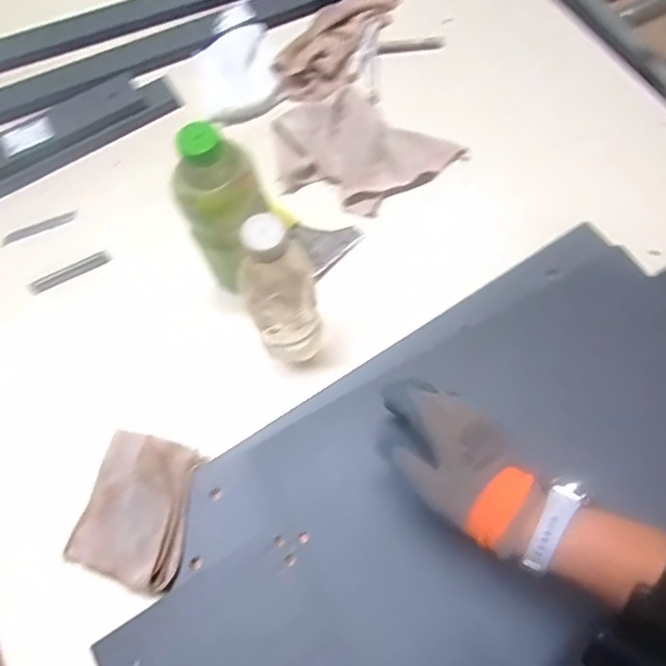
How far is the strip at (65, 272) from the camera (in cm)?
70.7
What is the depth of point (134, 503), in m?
0.541
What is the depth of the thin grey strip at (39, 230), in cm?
72.3
